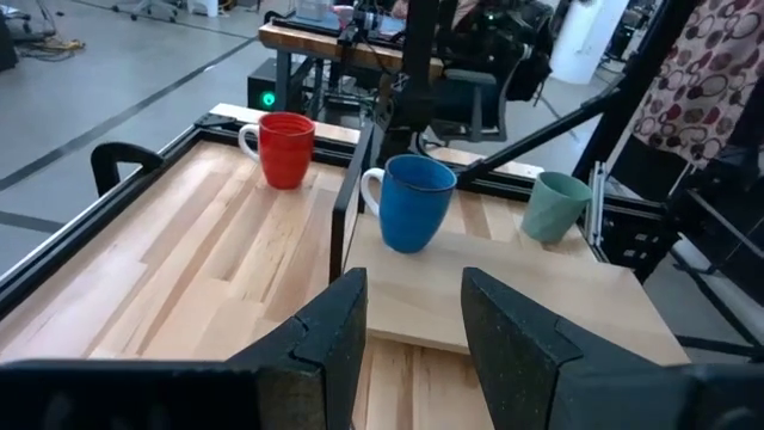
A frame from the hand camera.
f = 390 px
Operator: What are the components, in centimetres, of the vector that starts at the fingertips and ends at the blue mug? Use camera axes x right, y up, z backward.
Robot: (3.5, 2.5, -34.2)
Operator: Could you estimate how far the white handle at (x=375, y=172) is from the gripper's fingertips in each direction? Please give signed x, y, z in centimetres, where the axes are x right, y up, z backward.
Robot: (-2.2, 7.7, -38.5)
